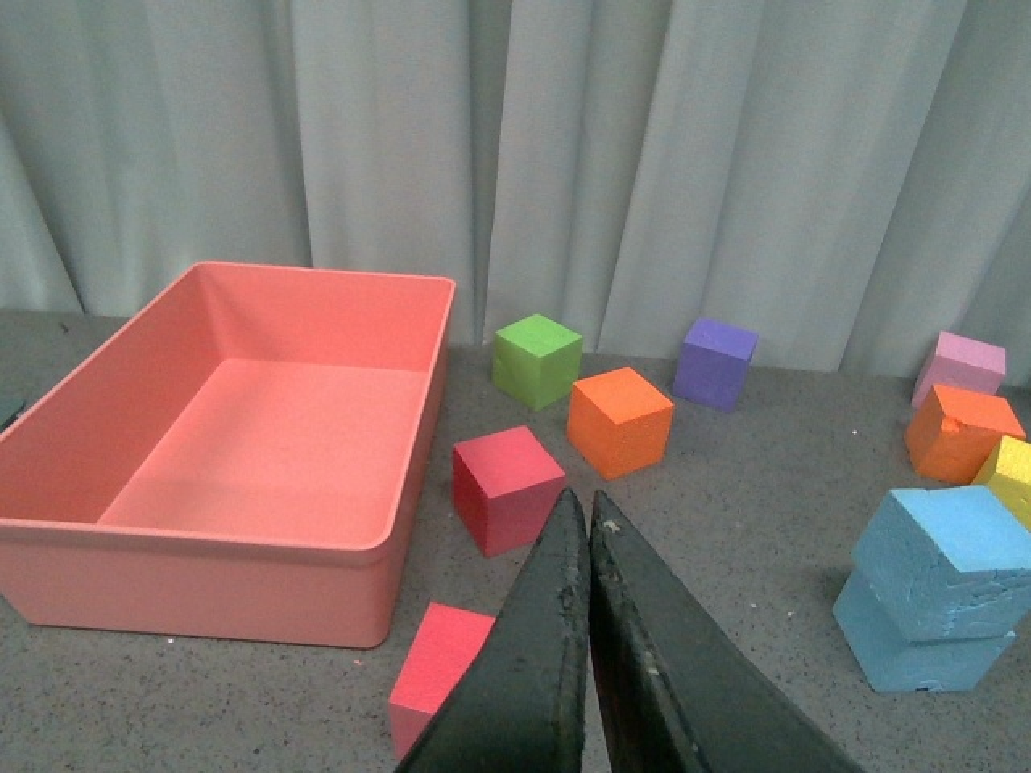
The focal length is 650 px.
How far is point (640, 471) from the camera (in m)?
0.550
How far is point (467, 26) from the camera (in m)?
0.551
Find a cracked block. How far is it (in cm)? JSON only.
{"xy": [943, 556], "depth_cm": 32.6}
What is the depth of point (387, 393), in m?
0.619
